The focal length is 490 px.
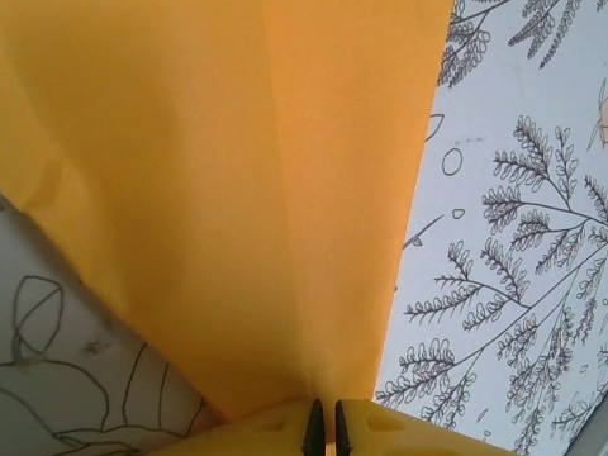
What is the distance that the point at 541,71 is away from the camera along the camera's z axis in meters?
0.12

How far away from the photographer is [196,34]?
0.216ft

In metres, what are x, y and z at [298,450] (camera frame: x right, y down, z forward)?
(-0.001, 0.031, 0.068)

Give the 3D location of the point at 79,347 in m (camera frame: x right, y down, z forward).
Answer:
(-0.030, 0.016, 0.066)

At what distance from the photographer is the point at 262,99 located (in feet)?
0.24

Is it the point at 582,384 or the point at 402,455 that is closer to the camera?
the point at 402,455

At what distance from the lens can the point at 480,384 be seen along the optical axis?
0.13 meters

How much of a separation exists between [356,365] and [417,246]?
0.03m

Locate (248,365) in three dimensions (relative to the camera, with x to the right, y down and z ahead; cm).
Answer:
(-0.9, 2.3, 8.1)

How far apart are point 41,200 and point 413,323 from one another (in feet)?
0.25

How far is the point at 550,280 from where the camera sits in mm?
138

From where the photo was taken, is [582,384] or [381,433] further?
[582,384]

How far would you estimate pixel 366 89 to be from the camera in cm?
8.3

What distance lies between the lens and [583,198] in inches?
5.53

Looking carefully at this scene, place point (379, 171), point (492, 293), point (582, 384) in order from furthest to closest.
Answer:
point (582, 384) → point (492, 293) → point (379, 171)

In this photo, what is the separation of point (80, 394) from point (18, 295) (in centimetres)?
1.7

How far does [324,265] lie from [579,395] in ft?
0.44

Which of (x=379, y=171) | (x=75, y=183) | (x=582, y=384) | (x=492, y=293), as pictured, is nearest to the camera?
(x=75, y=183)

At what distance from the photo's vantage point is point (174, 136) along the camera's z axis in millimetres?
66

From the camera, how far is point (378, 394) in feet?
0.34

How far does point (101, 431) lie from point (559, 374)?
0.14 metres

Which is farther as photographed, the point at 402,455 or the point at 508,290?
the point at 508,290

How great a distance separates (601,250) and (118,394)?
0.487 feet
